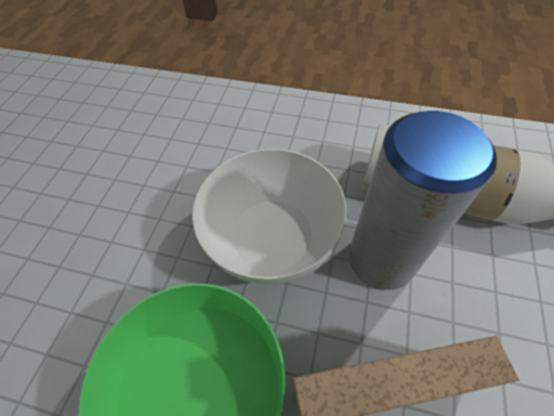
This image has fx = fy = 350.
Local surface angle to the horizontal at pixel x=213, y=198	67°
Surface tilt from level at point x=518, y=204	65°
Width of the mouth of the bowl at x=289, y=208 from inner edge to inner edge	4.3 inches
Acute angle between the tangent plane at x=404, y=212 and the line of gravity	0°
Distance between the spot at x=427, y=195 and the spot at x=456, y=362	3.4 inches
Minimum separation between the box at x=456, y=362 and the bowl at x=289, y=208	2.4 inches
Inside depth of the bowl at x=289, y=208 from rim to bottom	1.6 inches
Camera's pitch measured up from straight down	33°
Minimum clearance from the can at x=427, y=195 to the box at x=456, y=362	2.1 inches
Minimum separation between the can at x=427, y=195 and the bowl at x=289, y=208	0.3 inches
